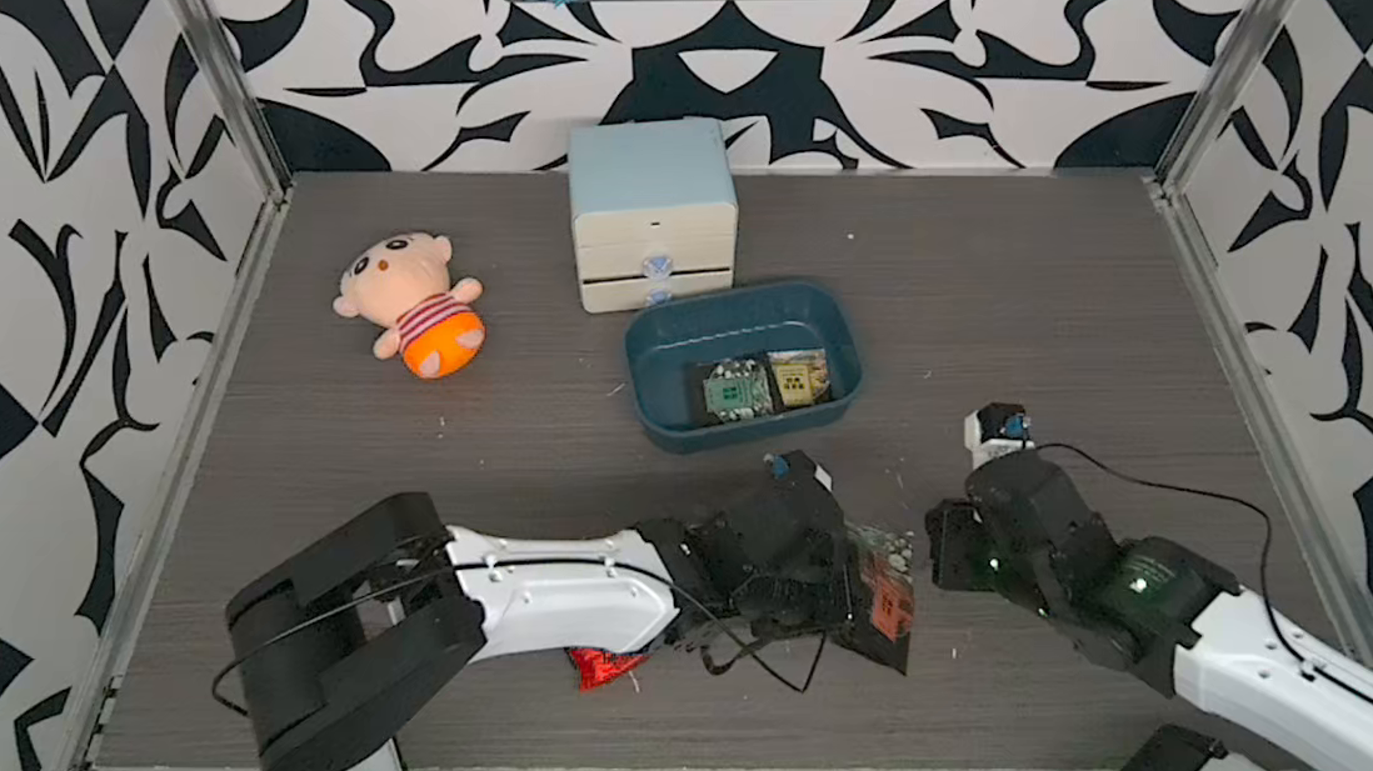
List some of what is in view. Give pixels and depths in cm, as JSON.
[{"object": "pink plush doll", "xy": [405, 285], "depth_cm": 102.0}, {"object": "teal plastic storage box", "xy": [762, 356], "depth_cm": 104.2}, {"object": "white blue drawer cabinet", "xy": [655, 203], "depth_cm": 98.6}]
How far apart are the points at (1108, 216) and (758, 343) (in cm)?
51.8
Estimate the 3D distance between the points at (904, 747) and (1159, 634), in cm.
32.7
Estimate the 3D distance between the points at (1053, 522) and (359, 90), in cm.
92.3
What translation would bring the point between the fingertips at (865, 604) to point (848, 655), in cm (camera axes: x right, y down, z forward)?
-1.2, 5.3, 1.9
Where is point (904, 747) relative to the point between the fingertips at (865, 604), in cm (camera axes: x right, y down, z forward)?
2.8, 11.2, -2.7
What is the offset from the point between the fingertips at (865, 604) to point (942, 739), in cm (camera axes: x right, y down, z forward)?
6.2, 10.9, -1.9
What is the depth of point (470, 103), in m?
1.183
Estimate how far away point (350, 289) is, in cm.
102.8
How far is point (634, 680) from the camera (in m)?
0.836
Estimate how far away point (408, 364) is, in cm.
99.6
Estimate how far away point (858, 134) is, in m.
1.224
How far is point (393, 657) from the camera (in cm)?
45.0
